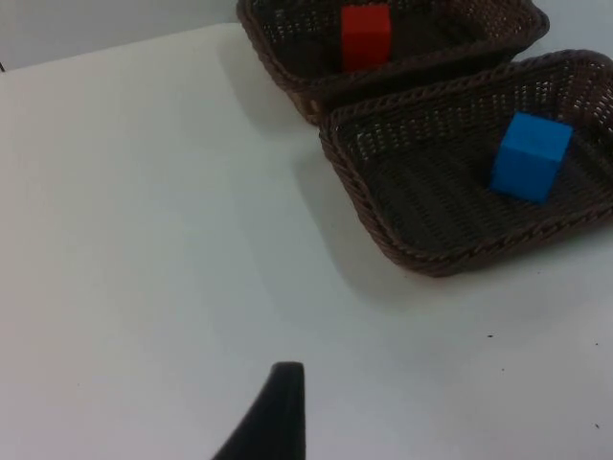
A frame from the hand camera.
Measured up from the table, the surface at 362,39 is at 6.1 centimetres.
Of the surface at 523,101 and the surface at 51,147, the surface at 51,147 is lower.
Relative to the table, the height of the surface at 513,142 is 6.4 centimetres.
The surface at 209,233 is 0.0 centimetres above the table.
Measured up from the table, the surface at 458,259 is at 6.1 centimetres.
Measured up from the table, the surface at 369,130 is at 4.2 centimetres.
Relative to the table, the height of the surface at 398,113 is 5.0 centimetres.
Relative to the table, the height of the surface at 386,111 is 5.5 centimetres.
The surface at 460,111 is 4.0 centimetres above the table.
